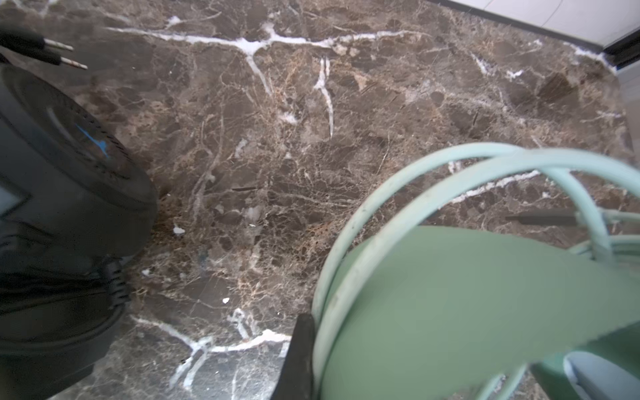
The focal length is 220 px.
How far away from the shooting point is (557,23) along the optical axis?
315 millimetres

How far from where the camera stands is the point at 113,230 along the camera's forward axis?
3.73 inches

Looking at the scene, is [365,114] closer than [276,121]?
No

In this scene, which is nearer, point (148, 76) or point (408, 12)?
point (148, 76)

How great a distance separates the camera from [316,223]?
18.1 cm

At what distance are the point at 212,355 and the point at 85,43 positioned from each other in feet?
0.74

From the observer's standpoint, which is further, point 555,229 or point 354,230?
point 555,229

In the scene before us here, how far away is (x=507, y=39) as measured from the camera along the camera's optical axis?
270 mm

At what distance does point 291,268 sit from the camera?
172mm

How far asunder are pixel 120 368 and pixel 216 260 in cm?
8.0

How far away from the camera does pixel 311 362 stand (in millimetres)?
71

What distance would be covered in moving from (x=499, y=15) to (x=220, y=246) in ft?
1.36

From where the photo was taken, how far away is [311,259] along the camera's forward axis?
0.18m

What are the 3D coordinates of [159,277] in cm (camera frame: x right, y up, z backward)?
(-10.6, -4.9, -15.1)

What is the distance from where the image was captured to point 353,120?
0.667 ft

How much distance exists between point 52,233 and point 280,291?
12.3 centimetres

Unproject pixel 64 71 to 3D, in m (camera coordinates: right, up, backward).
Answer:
(-0.176, 0.084, -0.155)
